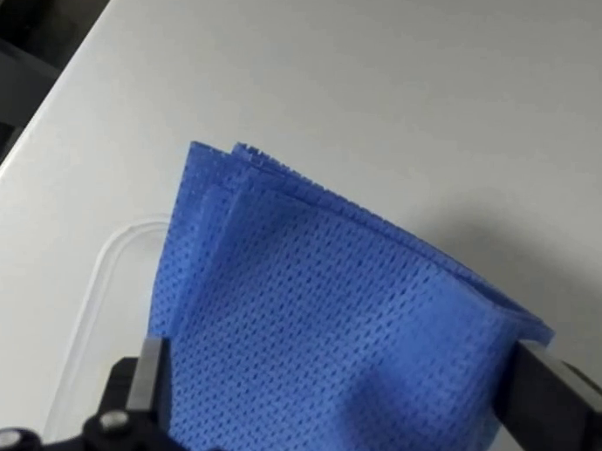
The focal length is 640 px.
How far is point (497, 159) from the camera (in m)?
0.248
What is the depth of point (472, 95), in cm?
24.7
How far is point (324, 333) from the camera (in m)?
0.194
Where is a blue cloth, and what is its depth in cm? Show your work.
Position in the image: (344, 333)
Opposite edges: (159, 265), (489, 444)
Size in pixels = √((489 - 159)² + (444 - 265)²) = 375 px
Actual size ≈ 11.5 cm
Depth = focal length × actual size / size in pixels = 640 × 11.5 / 375 = 19.6 cm
